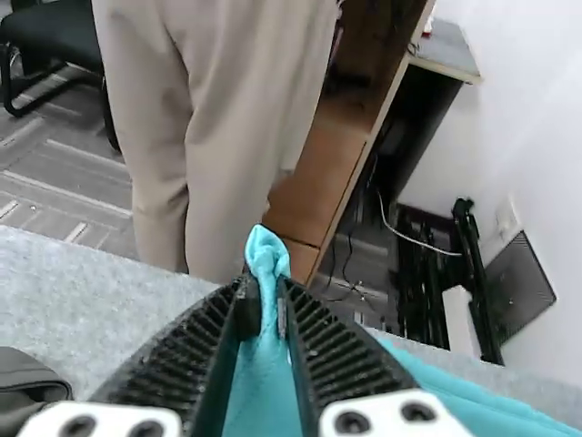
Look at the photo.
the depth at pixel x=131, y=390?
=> 0.082 metres
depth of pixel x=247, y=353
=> 0.125 metres
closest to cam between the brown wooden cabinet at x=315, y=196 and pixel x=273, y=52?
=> pixel x=273, y=52
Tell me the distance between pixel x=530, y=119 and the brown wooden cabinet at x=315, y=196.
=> 0.686 metres
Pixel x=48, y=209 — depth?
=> 1.261 metres
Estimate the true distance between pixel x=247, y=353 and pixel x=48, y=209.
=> 1.330 metres
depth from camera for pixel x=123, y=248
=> 1.201 metres
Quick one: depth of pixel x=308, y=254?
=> 1.114 metres
